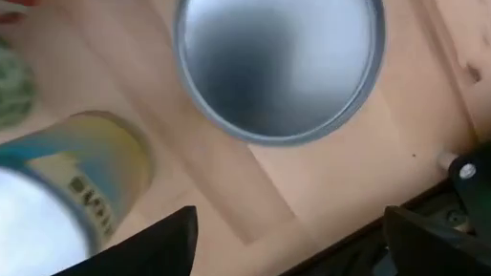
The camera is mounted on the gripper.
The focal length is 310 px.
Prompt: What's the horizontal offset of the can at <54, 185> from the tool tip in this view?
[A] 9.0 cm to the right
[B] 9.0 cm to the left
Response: [B]

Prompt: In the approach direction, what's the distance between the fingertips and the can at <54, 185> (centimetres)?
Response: 0.9 cm.

